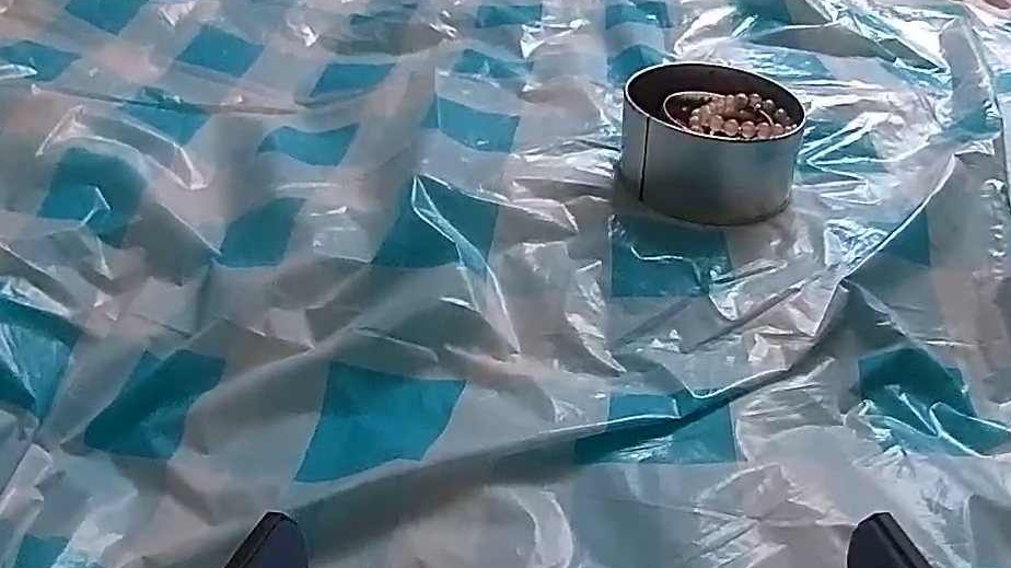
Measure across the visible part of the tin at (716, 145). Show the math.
True span: about 9.0 cm
Edge pixels: (622, 137), (798, 152)
Span in the image = sqrt((798 - 622)^2 + (152 - 137)^2) = 177 px
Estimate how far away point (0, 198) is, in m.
0.252
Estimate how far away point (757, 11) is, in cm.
54.1
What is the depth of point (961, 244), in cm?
29.4
